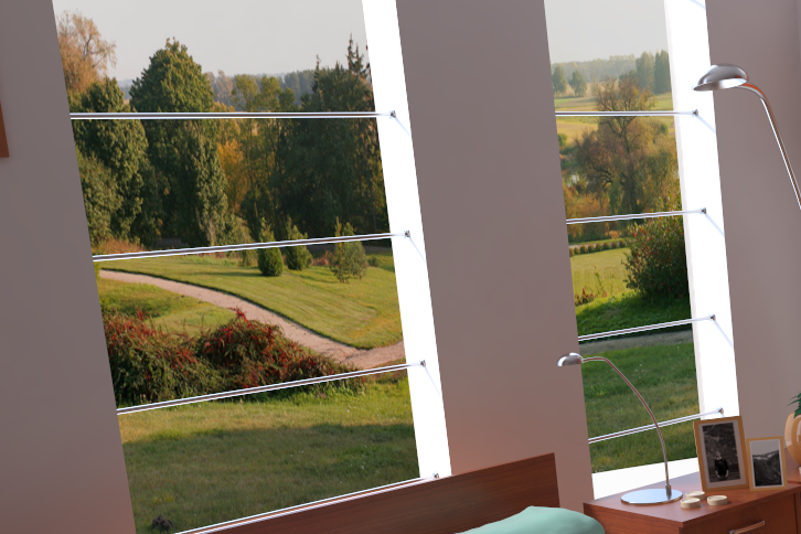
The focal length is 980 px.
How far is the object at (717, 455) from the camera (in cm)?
261.4
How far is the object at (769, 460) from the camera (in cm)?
255.2
